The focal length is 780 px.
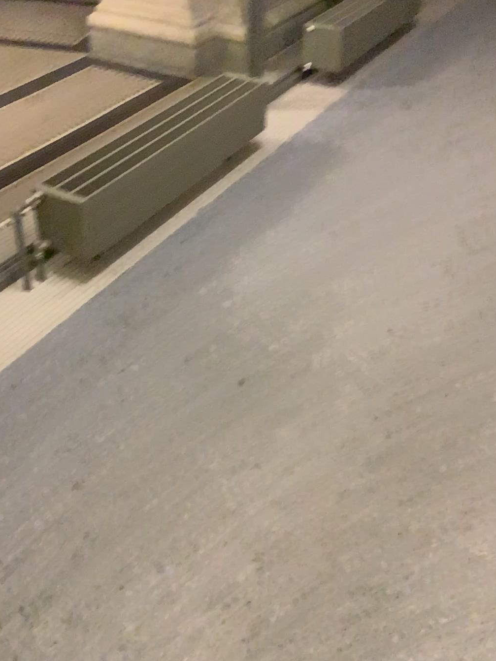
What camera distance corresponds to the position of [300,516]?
1.75 metres

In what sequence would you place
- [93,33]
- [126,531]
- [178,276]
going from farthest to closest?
[93,33]
[178,276]
[126,531]

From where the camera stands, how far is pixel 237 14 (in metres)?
4.03

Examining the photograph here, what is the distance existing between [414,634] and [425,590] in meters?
0.10

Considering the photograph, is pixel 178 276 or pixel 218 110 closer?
pixel 178 276

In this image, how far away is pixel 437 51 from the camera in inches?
166

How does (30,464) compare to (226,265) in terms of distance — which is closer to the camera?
(30,464)

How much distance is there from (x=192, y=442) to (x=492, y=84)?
276 centimetres

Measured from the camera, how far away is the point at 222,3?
4.01 meters

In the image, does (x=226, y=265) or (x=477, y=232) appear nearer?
(x=226, y=265)

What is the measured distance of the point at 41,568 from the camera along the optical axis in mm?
1626

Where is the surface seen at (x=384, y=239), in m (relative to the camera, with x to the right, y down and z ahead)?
(0.46, -0.31, 2.65)

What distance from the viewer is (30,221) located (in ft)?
8.08

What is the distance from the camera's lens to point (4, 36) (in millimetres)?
4347

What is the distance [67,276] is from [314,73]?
6.32ft

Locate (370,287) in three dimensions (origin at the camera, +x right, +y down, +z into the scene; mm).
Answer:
(378, -133, 2429)

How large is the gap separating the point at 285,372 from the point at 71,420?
576 millimetres

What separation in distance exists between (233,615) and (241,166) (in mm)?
1899

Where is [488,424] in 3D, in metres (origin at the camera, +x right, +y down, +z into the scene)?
(0.60, 0.23, 1.99)

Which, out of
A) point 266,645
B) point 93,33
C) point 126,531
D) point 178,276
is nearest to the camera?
point 266,645

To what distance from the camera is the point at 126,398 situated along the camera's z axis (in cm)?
202

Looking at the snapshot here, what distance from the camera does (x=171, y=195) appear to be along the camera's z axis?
2.66m

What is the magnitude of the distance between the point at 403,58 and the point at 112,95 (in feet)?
5.14
